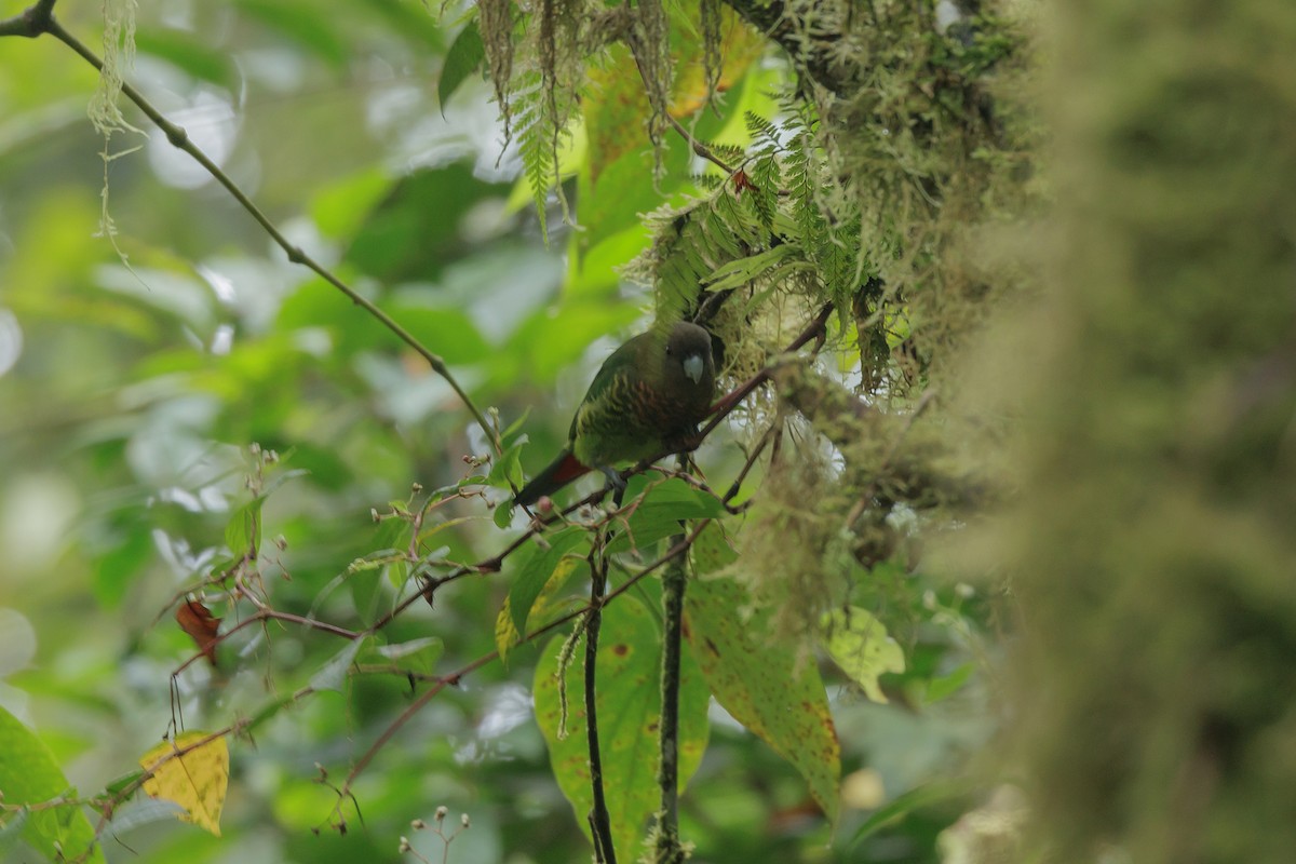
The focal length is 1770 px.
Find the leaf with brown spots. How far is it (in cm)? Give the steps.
Pixel: (765, 683)
Edge pixels: (692, 582), (835, 820)
Size in pixels = sqrt((835 - 692)^2 + (820 - 582)^2) = 278 px
True size: about 20.5 cm
Depth = focal length * true size / size in pixels = 1770 * 20.5 / 278 = 130.5 cm
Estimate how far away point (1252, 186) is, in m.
0.842
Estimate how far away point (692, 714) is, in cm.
139.9
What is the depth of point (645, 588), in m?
1.382
